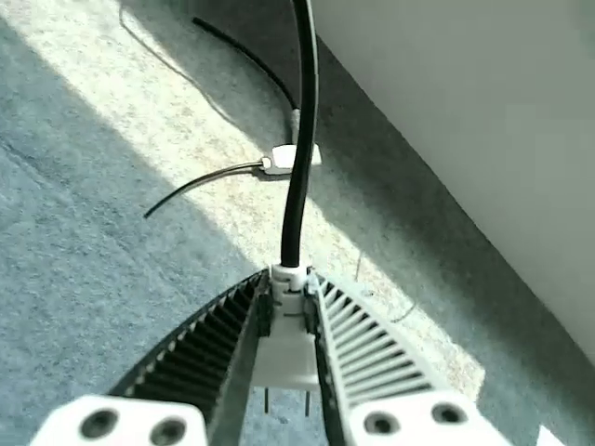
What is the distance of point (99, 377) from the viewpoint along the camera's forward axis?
0.306 m

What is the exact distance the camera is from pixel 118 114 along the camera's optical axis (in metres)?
0.346

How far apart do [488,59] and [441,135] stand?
0.094m

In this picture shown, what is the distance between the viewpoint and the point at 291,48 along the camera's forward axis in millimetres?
448

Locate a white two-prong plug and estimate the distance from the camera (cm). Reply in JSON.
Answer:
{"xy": [284, 349], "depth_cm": 13.1}

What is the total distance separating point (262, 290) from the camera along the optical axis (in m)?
0.127

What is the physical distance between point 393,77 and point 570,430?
0.547 m

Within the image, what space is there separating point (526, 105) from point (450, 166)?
0.107 meters

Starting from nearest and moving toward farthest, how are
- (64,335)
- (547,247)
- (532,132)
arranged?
(64,335) → (532,132) → (547,247)

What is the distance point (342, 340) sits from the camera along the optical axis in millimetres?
99

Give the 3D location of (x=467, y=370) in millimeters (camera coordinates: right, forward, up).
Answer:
(198, 497, -175)

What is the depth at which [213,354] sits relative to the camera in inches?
3.77

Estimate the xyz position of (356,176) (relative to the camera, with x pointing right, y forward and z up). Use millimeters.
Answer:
(64, 461, 51)

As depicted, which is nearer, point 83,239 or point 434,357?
point 83,239

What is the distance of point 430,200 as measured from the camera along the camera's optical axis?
514 millimetres

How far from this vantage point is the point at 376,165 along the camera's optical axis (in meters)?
0.478

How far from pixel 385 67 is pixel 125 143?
247 millimetres

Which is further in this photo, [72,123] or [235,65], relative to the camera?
[235,65]
